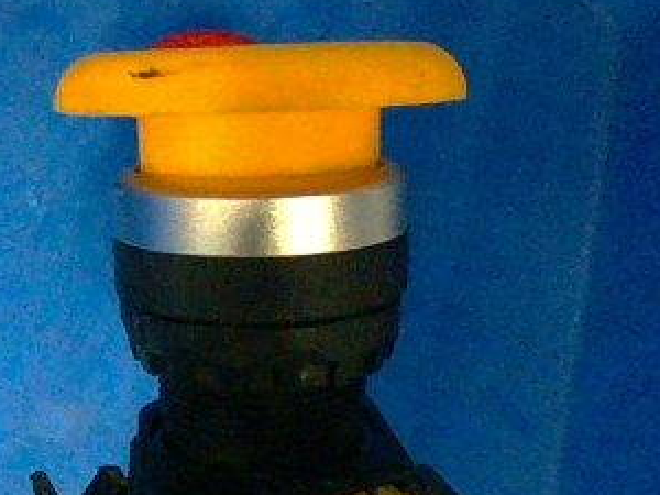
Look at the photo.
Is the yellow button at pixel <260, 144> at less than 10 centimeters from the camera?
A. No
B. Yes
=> B.
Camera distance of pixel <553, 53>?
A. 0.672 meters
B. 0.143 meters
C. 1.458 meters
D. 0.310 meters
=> D.
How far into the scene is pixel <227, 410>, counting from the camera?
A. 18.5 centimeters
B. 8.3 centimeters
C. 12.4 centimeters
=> B.
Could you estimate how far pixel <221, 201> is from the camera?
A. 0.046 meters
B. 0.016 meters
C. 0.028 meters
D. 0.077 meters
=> D.
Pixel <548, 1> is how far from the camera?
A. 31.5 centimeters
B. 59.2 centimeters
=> A.
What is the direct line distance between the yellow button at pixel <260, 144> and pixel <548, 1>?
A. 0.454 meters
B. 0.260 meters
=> B.
